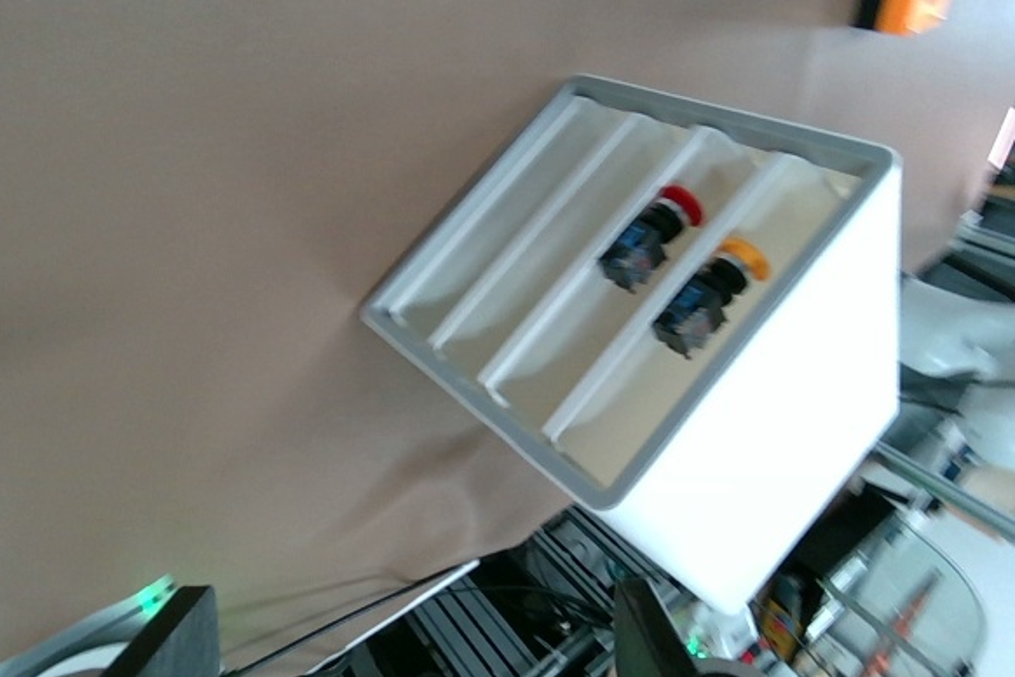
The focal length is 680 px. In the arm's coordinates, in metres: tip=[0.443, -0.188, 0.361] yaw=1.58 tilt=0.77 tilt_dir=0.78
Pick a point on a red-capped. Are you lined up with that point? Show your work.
Red-capped: at (679, 198)
Spot straight below the gripper: (108, 166)
Gap right in the image ≈ 0.330 m
Gap up in the image ≈ -0.046 m
Image right, in the arm's axes = (cos(yaw), sin(yaw)) = (cos(1.58), sin(1.58)) = (-0.009, 1.000)
Image up, in the arm's axes = (-sin(yaw), cos(yaw)) = (-1.000, -0.009)
Move = gap right * image right + gap up * image up = 0.330 * (-0.009, 1.000) + (-0.046) * (-1.000, -0.009) = (0.043, 0.330) m
Target = tip + move = (0.443, -0.188) + (0.043, 0.330) = (0.486, 0.142) m
Length of the move = sqrt(0.043^2 + 0.330^2) = 0.333 m
Lined up (within 0.02 m)? 0.333 >= 0.02, so no
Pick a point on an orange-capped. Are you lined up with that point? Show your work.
Orange-capped: at (742, 253)
Spot straight below the gripper: (108, 166)
Gap right in the image ≈ 0.318 m
Gap up in the image ≈ -0.060 m
Image right, in the arm's axes = (cos(yaw), sin(yaw)) = (cos(1.58), sin(1.58)) = (-0.009, 1.000)
Image up, in the arm's axes = (-sin(yaw), cos(yaw)) = (-1.000, -0.009)
Move = gap right * image right + gap up * image up = 0.318 * (-0.009, 1.000) + (-0.060) * (-1.000, -0.009) = (0.057, 0.319) m
Target = tip + move = (0.443, -0.188) + (0.057, 0.319) = (0.500, 0.131) m
Length of the move = sqrt(0.057^2 + 0.319^2) = 0.324 m
Lined up (within 0.02 m)? 0.324 >= 0.02, so no
